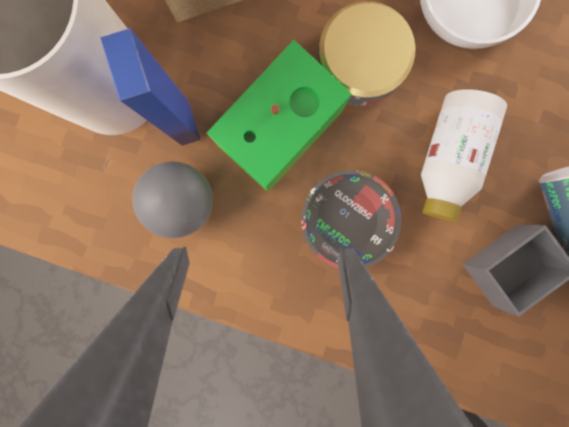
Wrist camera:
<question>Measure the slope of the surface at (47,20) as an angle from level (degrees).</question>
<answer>90 degrees</answer>
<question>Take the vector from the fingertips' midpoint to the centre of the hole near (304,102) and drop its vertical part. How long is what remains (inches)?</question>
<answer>4 inches</answer>
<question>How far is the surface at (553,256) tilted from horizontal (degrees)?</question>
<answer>90 degrees</answer>
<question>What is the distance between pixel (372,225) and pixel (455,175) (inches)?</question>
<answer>3 inches</answer>
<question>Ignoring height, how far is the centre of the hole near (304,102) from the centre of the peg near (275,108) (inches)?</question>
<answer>1 inch</answer>
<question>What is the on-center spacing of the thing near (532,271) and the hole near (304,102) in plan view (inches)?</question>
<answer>10 inches</answer>
